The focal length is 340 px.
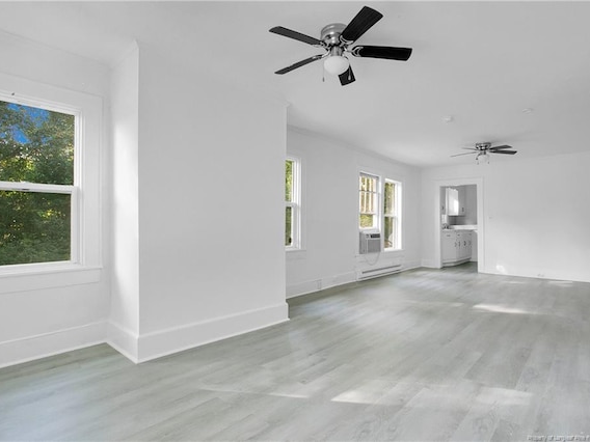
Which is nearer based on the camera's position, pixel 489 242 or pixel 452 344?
pixel 452 344

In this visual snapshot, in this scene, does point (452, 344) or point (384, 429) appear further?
point (452, 344)

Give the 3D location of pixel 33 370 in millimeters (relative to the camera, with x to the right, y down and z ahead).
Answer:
(-1966, 1132, 2648)

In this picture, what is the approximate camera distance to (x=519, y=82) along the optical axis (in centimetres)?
333

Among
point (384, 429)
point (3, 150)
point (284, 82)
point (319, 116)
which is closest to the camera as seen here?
point (384, 429)

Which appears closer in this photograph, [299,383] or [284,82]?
[299,383]

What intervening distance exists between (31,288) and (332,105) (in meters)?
3.53

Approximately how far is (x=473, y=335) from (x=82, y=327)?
3723mm

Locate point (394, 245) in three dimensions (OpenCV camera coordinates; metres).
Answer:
(2.30, 0.56, 7.81)

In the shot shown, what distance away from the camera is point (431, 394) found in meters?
2.24

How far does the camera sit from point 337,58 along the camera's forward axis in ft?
7.75

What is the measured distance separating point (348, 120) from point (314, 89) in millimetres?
1237

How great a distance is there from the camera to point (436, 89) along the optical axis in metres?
3.58

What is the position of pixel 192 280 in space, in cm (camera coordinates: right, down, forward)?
(-93, 54, 315)

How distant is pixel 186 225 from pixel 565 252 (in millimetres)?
7280

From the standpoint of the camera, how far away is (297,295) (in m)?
5.23

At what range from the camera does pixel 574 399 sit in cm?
215

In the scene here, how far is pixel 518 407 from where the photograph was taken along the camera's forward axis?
6.79 feet

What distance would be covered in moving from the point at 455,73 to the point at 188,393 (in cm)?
349

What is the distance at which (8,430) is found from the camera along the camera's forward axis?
1922 mm

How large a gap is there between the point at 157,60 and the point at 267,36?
3.29 feet

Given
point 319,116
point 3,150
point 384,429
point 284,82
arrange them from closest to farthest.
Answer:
1. point 384,429
2. point 3,150
3. point 284,82
4. point 319,116

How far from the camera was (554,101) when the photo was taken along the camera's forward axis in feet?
12.5
